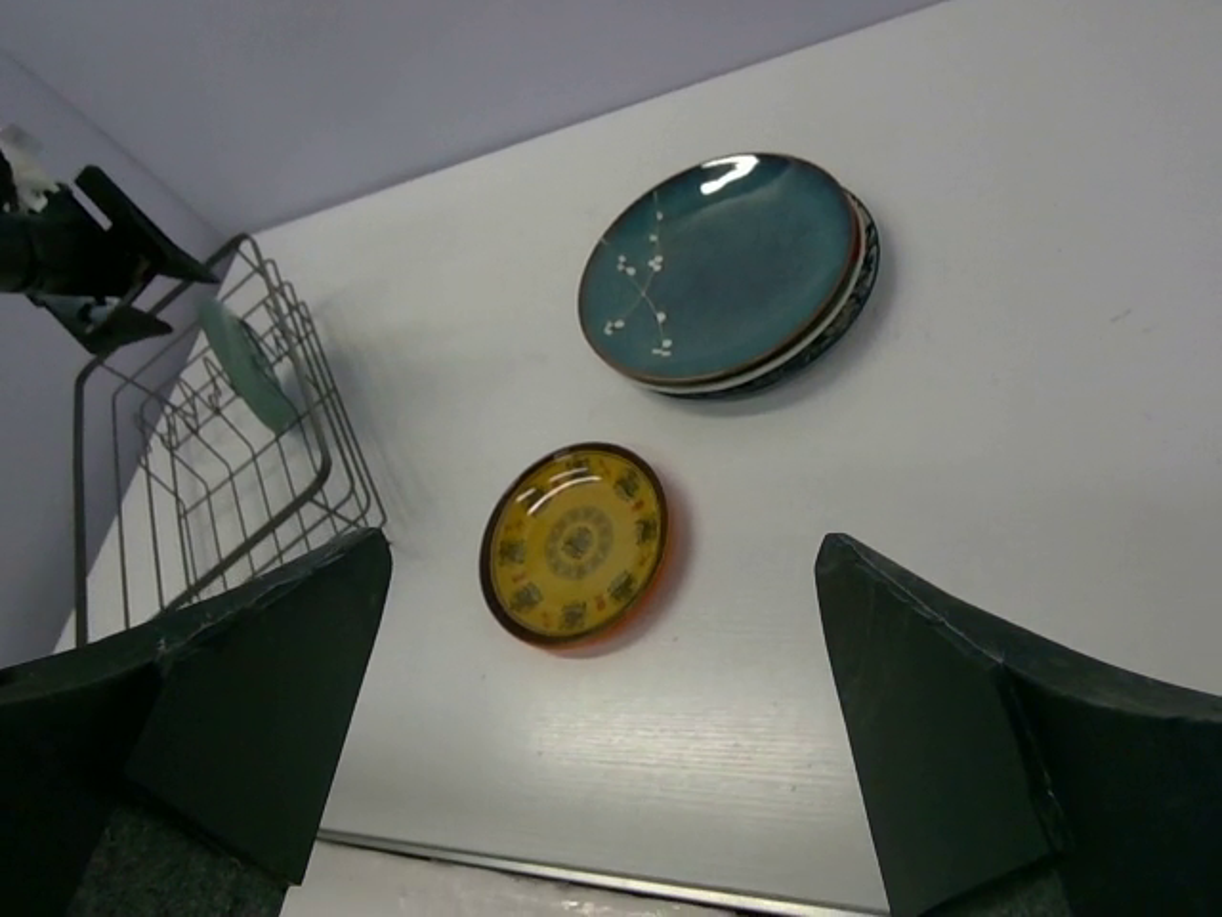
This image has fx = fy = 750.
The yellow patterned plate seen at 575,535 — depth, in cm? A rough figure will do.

54

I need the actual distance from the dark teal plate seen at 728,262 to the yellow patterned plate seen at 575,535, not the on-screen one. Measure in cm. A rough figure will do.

24

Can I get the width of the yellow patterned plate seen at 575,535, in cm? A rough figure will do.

15

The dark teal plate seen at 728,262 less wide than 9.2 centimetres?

nope

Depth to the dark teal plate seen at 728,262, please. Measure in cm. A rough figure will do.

58

